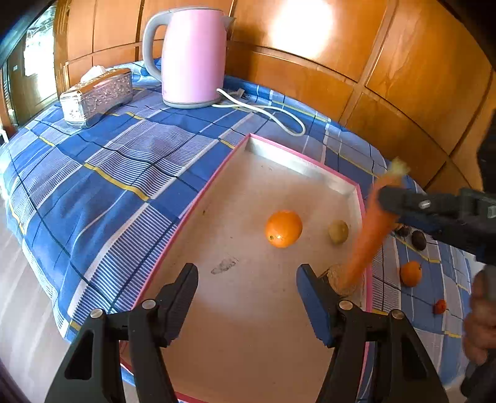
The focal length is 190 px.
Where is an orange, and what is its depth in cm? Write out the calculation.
Location: (283, 227)
Endpoints: (265, 229), (302, 229)
Size in the image = 302 − 265 = 37 px
True size ≈ 3.6 cm
Distance from the camera = focal length × true size / size in the image = 190 × 3.6 / 37 = 18.5 cm
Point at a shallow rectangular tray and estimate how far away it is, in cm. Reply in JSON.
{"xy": [247, 344], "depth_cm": 12.8}
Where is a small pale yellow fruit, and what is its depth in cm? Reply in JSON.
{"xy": [338, 228], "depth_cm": 20.3}
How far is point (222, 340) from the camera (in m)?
0.13
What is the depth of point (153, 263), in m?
0.16
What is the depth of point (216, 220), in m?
0.19
